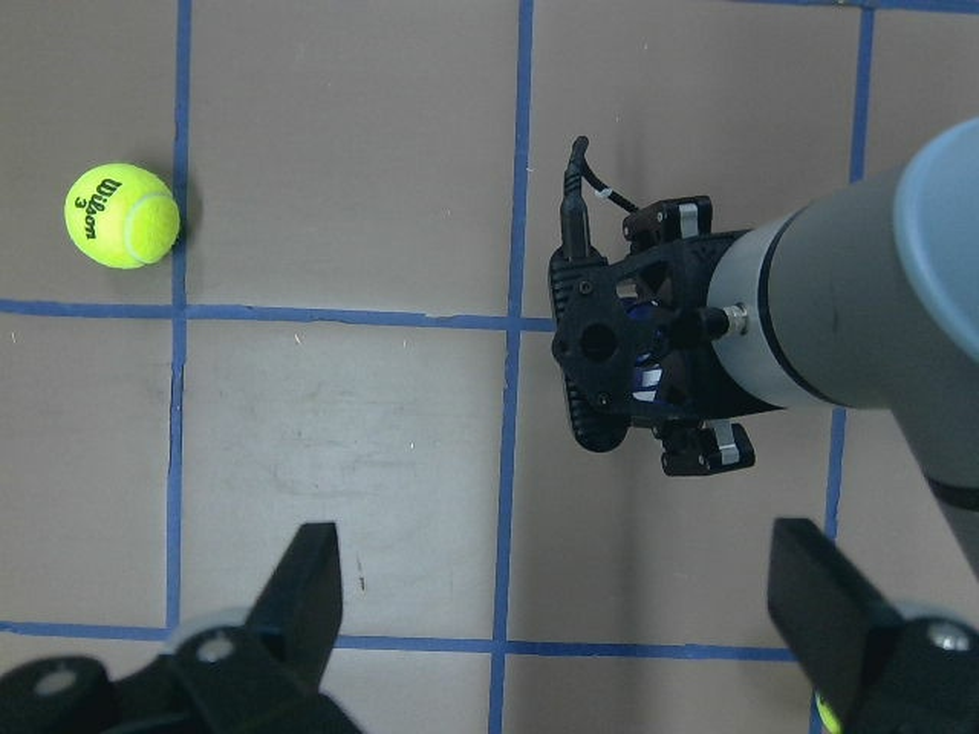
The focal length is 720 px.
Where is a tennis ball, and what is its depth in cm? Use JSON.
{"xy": [120, 210], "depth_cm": 44.8}
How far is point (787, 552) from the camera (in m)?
0.135
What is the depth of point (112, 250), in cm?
45.4
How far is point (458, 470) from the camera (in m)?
0.518
